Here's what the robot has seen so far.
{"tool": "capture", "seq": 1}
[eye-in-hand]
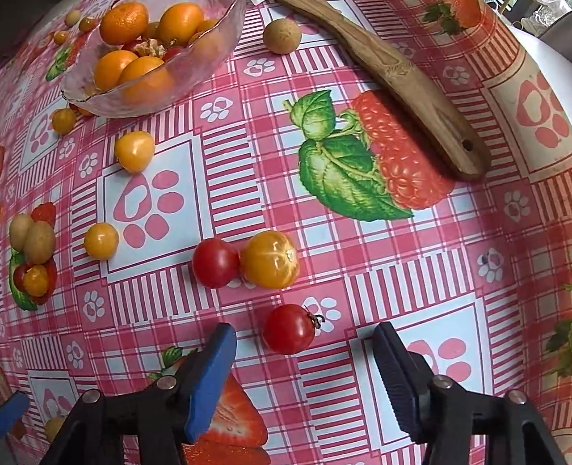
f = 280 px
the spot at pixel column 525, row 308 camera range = 4 inches
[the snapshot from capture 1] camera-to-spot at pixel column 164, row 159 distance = 6 inches
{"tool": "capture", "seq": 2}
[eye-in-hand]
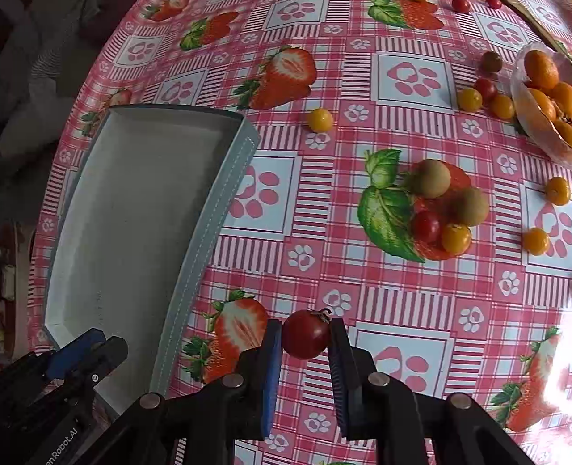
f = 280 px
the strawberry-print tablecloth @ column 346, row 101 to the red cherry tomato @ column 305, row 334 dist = 8 inches
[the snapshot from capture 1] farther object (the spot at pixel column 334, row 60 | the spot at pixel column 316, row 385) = the spot at pixel column 334, row 60
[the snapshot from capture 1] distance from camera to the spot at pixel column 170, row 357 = 5 inches
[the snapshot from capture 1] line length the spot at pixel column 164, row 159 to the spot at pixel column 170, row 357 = 4 inches
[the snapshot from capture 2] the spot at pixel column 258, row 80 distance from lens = 10 inches
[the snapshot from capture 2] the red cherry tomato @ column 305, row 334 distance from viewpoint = 4 inches
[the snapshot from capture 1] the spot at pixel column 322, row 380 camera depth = 5 inches
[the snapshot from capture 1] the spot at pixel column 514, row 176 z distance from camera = 5 inches
